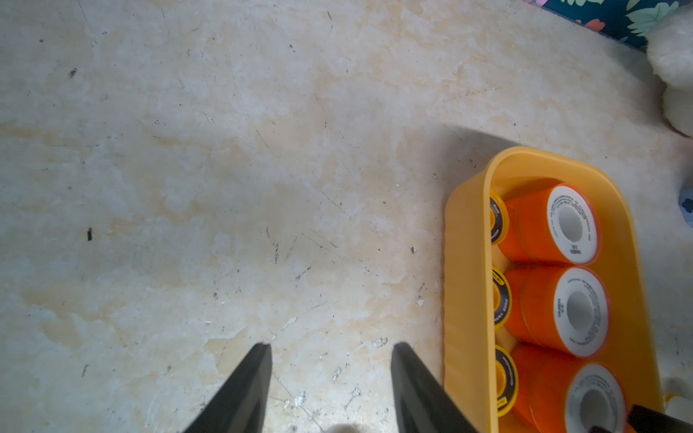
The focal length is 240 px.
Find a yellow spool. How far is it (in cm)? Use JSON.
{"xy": [499, 211], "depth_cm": 22.6}
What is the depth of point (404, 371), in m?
0.08
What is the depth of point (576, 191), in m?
0.23
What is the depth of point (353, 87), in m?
0.26
